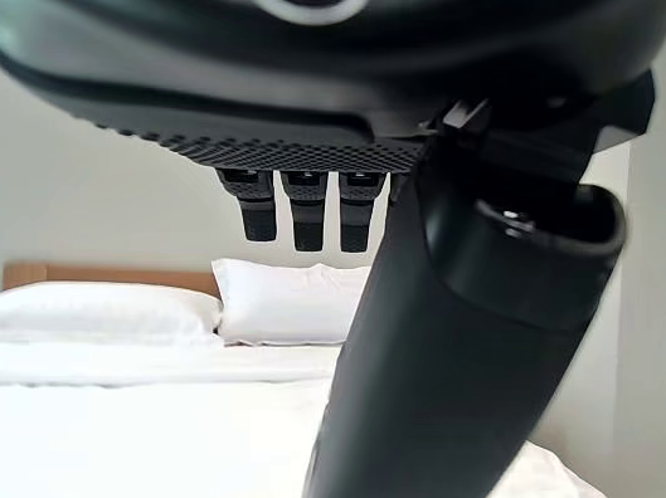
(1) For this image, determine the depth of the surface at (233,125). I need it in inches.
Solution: 2.8
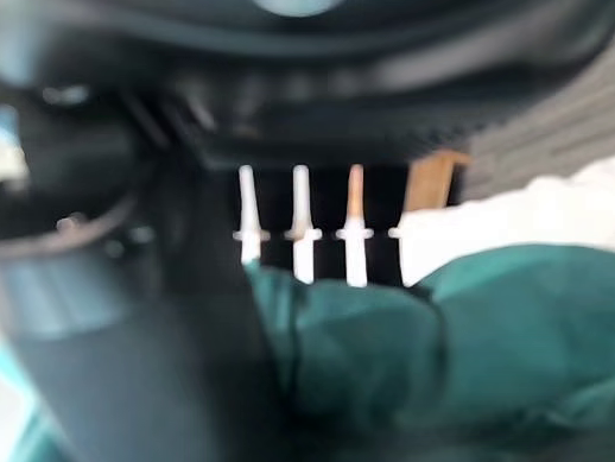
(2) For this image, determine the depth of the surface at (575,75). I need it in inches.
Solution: 2.6
